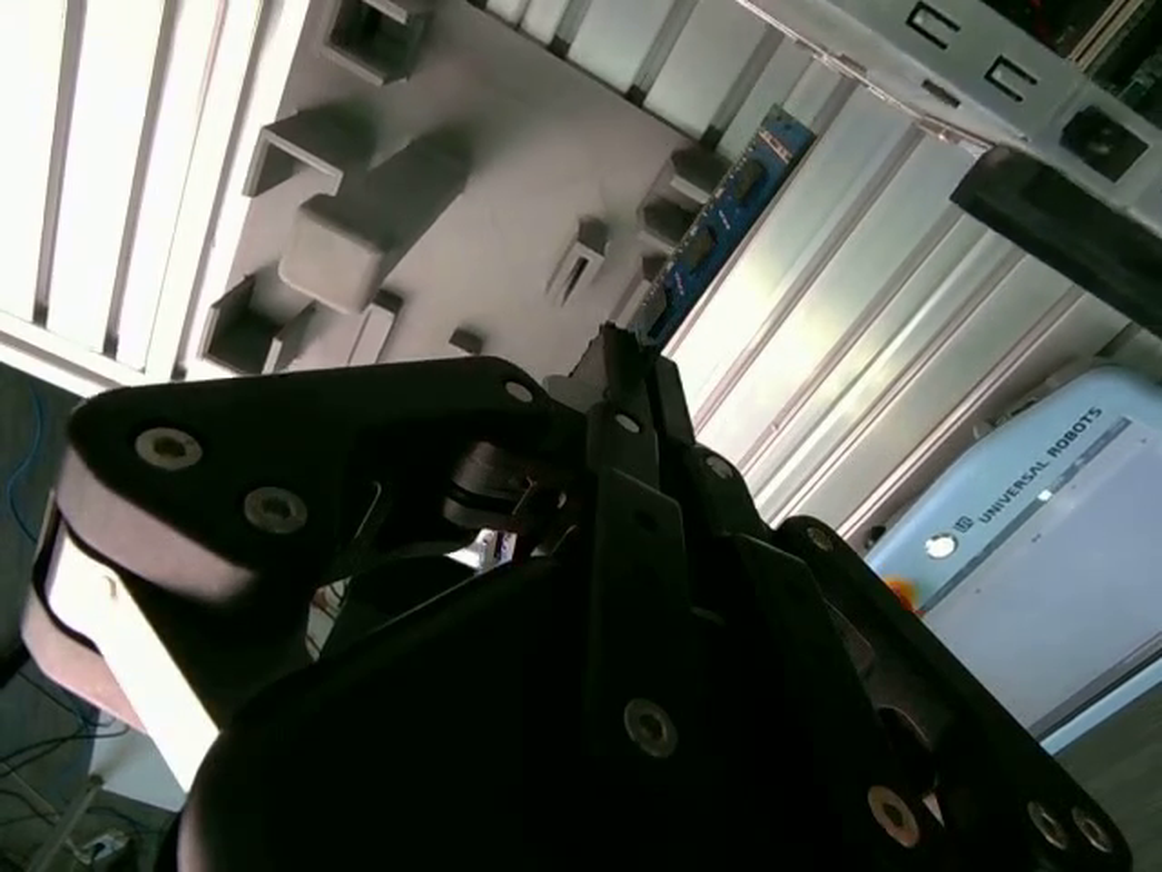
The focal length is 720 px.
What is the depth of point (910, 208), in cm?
33.8
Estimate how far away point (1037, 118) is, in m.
0.163
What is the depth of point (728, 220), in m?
0.157
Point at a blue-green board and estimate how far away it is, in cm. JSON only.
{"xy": [727, 209], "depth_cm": 15.7}
